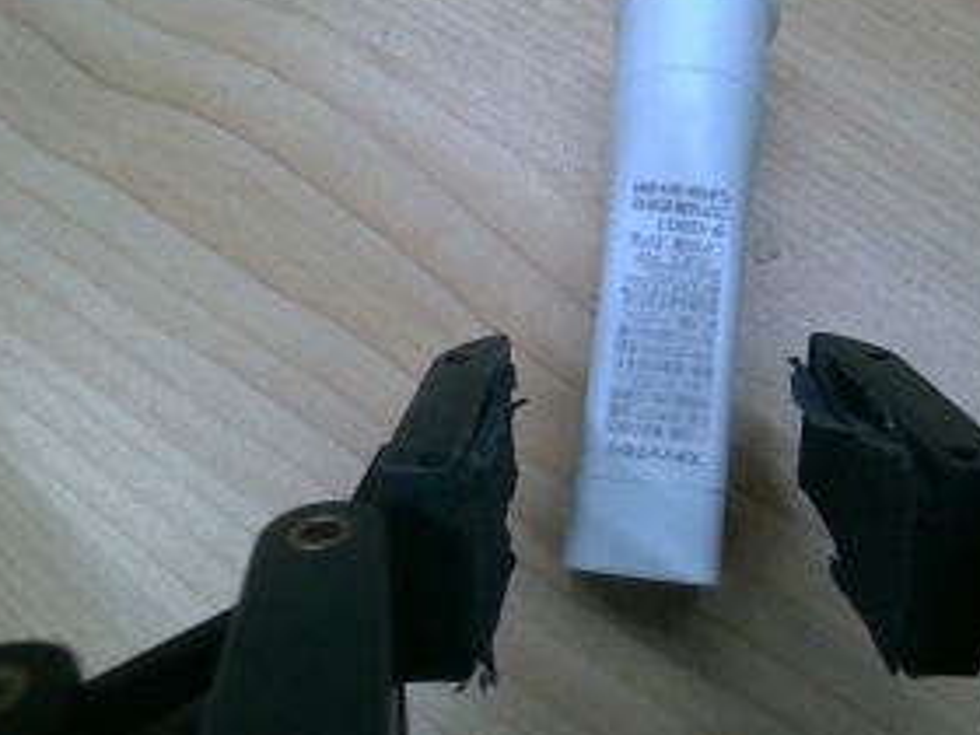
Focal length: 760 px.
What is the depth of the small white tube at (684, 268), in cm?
10.1
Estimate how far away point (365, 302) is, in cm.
12.6
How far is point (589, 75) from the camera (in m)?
0.137
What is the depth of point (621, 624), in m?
0.111
